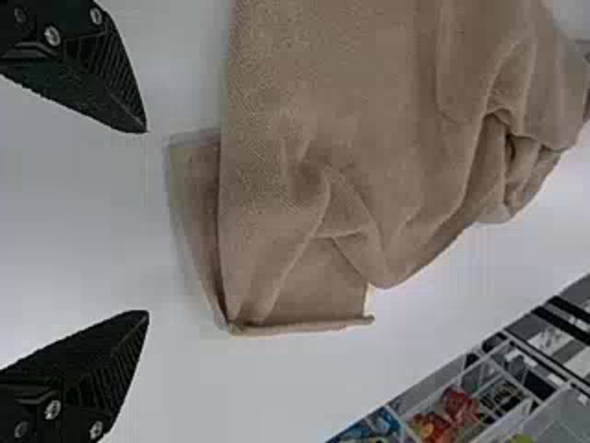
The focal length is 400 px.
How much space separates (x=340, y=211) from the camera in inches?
13.45

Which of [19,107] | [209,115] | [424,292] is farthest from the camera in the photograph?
[424,292]

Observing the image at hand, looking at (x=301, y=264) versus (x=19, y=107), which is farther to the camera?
(x=301, y=264)

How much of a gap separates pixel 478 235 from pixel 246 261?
32.2cm

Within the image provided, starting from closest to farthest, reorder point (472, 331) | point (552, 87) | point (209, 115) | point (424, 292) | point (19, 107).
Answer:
point (19, 107), point (209, 115), point (552, 87), point (424, 292), point (472, 331)

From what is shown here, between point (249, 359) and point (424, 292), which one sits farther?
point (424, 292)

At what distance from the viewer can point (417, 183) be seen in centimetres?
39.6

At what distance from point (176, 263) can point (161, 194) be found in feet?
0.19

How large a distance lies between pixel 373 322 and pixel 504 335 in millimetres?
1697

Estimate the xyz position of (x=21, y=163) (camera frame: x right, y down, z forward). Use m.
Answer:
(-0.155, -0.033, 0.226)

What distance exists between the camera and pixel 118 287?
28.5 centimetres

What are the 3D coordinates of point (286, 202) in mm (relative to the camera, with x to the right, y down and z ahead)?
(-7, -15, 311)

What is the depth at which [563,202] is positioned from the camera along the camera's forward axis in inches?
23.15

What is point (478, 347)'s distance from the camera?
206.6 cm

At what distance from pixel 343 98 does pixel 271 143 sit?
0.07 meters

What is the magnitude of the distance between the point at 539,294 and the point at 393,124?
506 millimetres

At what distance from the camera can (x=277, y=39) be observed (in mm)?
268

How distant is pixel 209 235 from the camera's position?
0.31 meters

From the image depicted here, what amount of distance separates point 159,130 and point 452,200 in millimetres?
294

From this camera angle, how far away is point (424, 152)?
0.38 meters

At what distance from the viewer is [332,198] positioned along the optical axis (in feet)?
1.11

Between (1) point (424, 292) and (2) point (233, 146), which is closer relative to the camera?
(2) point (233, 146)

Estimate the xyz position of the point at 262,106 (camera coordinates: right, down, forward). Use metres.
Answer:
(-0.023, -0.080, 0.279)
